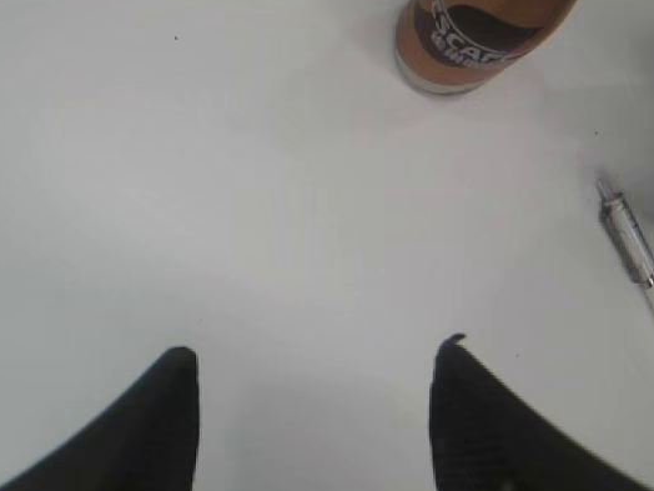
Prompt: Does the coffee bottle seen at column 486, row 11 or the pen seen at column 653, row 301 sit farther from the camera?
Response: Probably the pen.

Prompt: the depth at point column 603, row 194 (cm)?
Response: Approximately 35 centimetres.

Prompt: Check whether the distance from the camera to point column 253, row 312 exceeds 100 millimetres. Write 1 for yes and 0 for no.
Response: 1

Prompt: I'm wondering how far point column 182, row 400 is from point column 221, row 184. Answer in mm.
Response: I'd say 213 millimetres.

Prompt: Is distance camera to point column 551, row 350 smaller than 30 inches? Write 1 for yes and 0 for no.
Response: 1

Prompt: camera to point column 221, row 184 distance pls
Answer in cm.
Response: Close to 31 centimetres.

